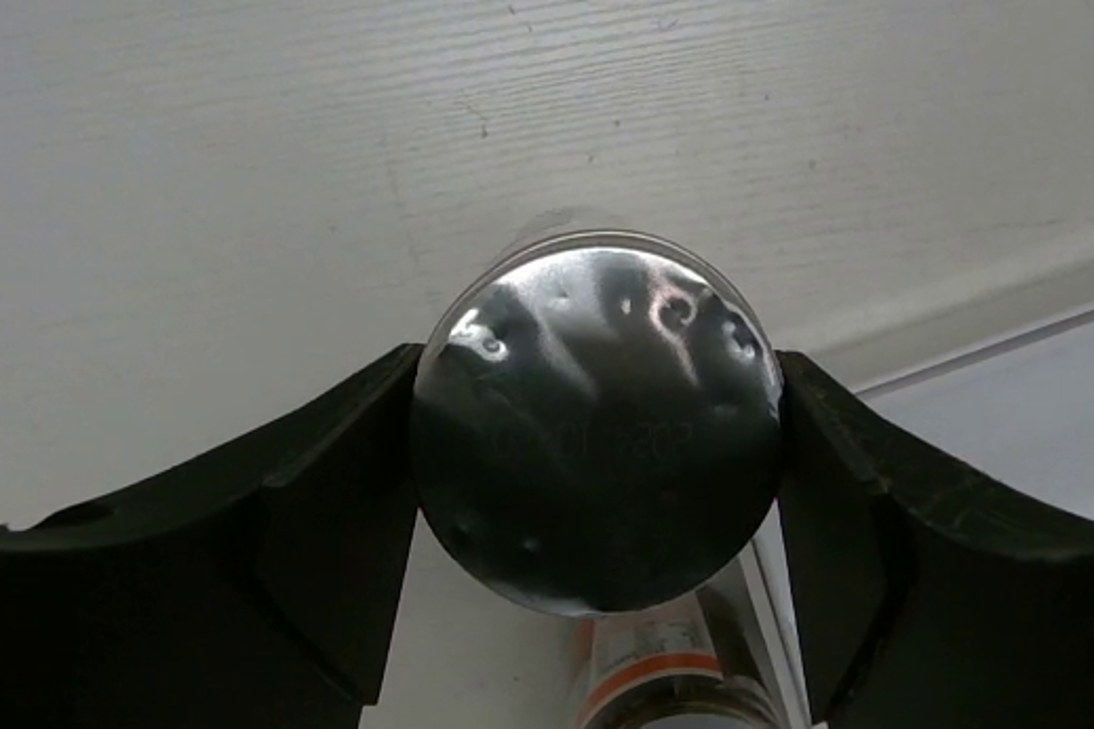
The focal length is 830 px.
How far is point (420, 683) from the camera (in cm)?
27.9
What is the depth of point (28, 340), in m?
0.26
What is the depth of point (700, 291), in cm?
12.1
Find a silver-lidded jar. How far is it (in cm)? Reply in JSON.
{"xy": [595, 414], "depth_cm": 12.0}
